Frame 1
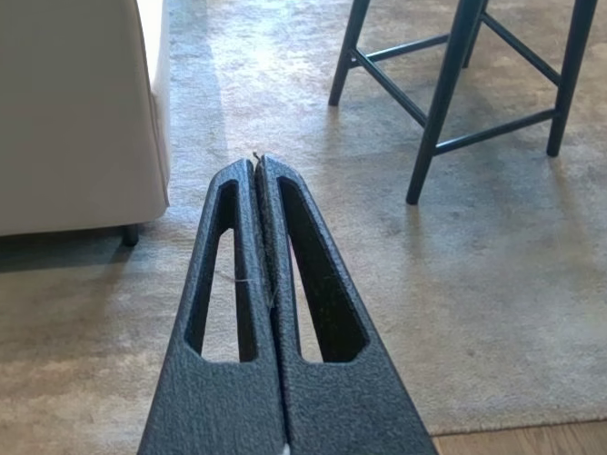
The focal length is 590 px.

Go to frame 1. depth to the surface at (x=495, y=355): 111.6 centimeters
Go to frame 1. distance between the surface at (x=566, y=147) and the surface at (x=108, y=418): 117.9 centimeters
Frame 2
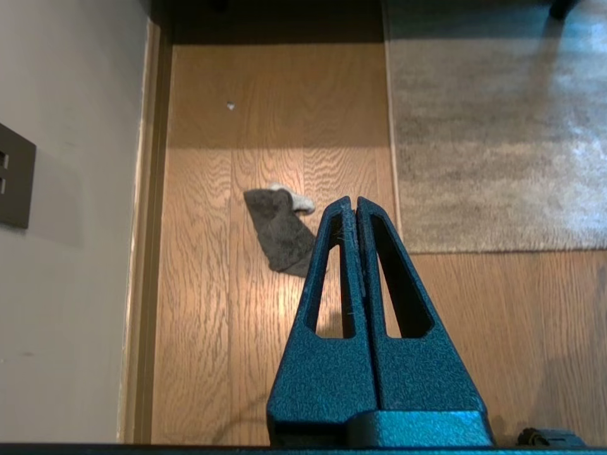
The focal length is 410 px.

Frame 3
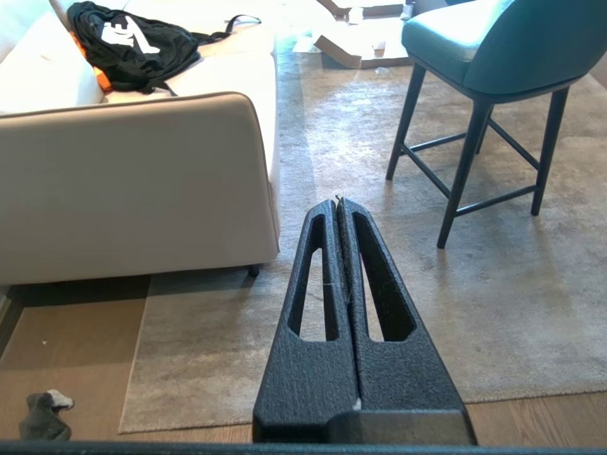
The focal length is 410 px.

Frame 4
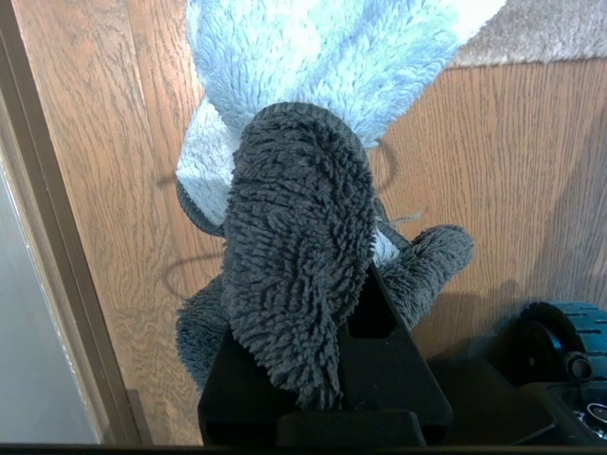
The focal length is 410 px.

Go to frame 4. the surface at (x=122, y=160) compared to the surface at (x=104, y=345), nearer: the surface at (x=122, y=160)
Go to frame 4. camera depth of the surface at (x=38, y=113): 42.5 centimeters
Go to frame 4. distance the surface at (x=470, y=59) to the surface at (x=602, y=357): 33.0 centimeters
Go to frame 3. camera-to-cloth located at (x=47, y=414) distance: 100.8 centimeters
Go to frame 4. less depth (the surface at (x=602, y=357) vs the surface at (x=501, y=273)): the surface at (x=602, y=357)
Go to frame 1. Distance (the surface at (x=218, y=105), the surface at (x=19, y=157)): 68.8 centimeters
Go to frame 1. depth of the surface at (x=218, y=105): 149.9 centimeters
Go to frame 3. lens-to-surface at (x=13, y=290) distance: 126.0 centimeters
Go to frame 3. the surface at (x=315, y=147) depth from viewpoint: 171.5 centimeters
